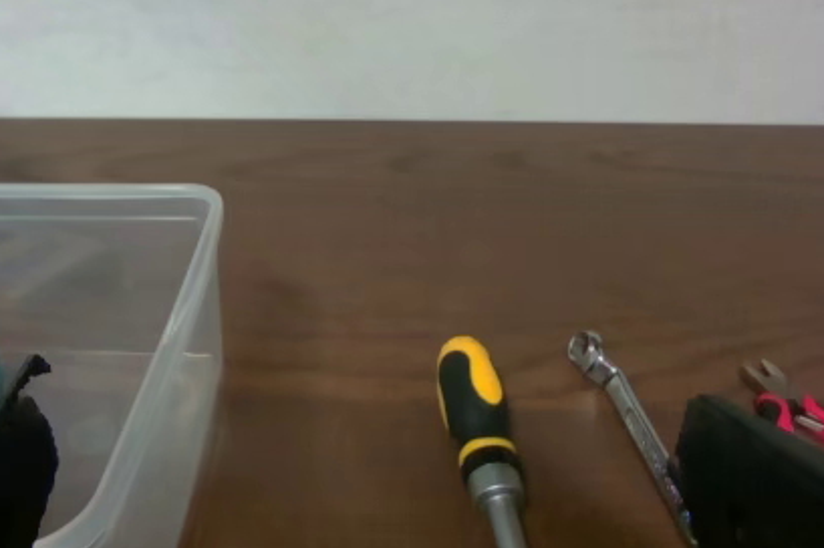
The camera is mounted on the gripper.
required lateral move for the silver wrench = right
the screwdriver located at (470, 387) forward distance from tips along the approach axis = 15.9 cm
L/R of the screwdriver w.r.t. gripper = right
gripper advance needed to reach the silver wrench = 20.7 cm
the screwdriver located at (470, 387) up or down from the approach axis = down
